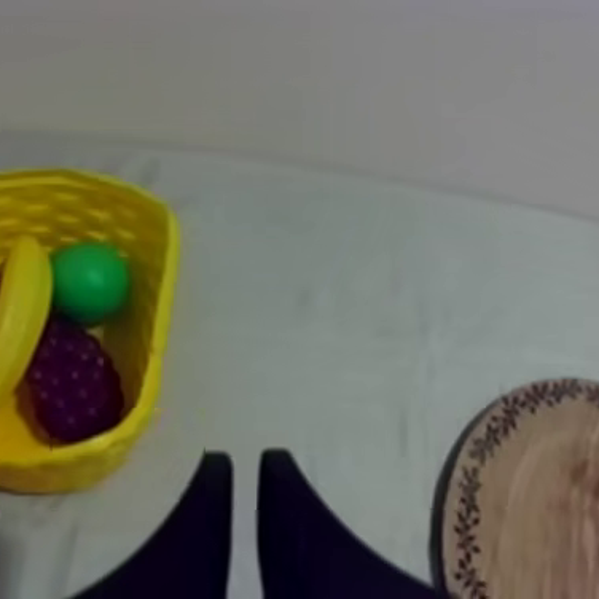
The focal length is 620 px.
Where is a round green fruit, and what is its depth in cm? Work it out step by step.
Position in the image: (90, 282)
Edges: (90, 242), (93, 325)
Size in the image = sqrt((93 - 90)^2 + (325 - 242)^2) = 83 px
Actual size: about 6.3 cm
Distance from the camera = focal length * actual size / size in the image = 620 * 6.3 / 83 = 47.1 cm
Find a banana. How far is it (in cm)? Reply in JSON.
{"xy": [10, 325], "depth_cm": 41.0}
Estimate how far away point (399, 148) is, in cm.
61.2
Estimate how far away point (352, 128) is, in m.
0.60
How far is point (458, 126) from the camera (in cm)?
58.0
